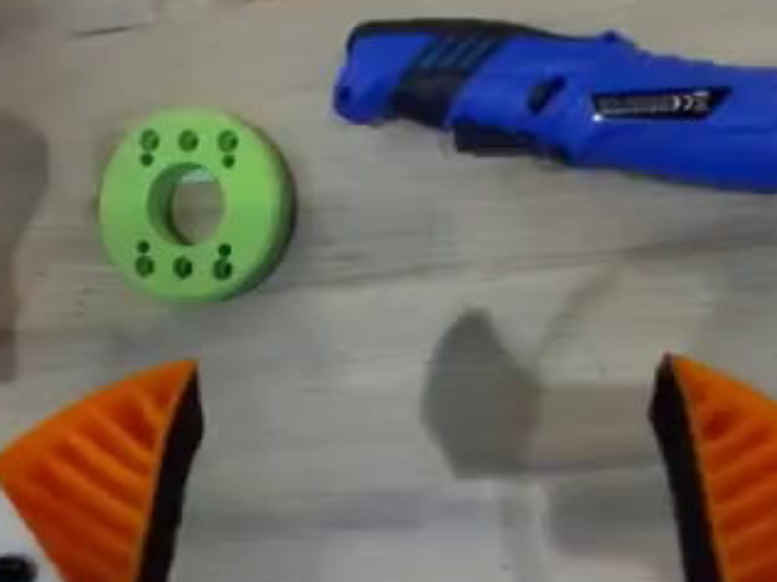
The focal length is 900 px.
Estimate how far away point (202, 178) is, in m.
0.42
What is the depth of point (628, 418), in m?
0.38
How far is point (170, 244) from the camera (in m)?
0.41
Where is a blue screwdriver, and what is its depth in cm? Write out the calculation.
Pixel: (576, 101)
Opposite edges: (616, 168), (633, 42)
Size in the image = sqrt((633 - 616)**2 + (168 - 42)**2) = 127 px
Actual size ~ 5.1 cm
Distance from the camera = focal length * actual size / size in the image = 900 * 5.1 / 127 = 36.1 cm
